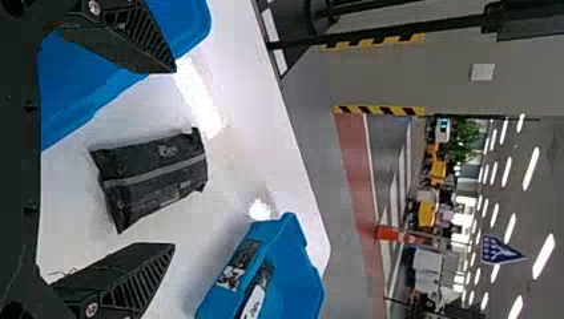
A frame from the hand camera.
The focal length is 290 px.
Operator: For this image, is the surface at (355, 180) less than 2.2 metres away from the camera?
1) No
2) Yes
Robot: 1
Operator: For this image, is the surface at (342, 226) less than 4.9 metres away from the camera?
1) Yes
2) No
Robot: 1
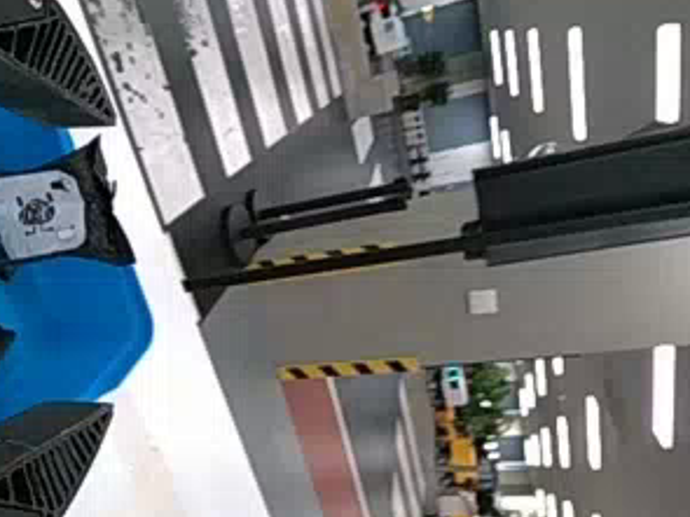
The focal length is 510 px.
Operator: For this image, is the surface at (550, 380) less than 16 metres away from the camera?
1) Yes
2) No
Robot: 1
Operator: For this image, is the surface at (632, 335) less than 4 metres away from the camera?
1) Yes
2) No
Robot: 1
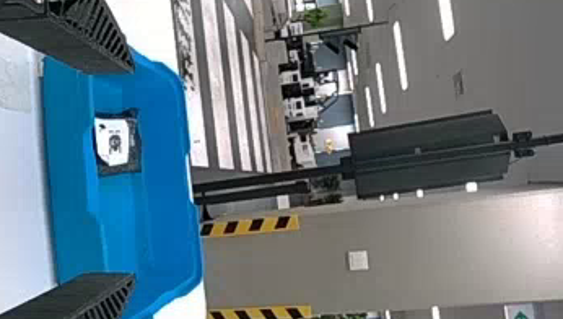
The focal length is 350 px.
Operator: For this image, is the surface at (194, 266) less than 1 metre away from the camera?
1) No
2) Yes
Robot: 2
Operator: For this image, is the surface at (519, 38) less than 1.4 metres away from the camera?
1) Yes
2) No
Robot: 2
